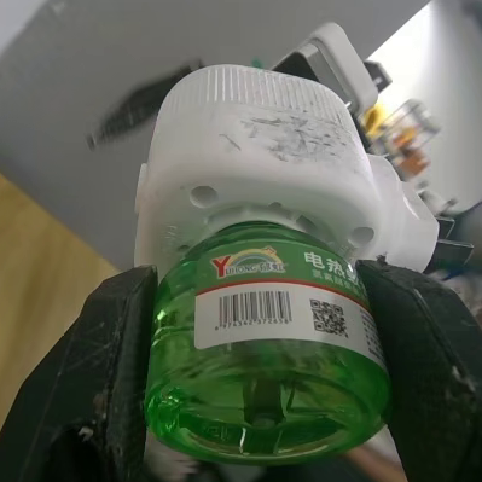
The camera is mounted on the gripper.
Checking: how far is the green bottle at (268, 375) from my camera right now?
6.6 cm

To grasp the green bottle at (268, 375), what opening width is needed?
3.5 cm

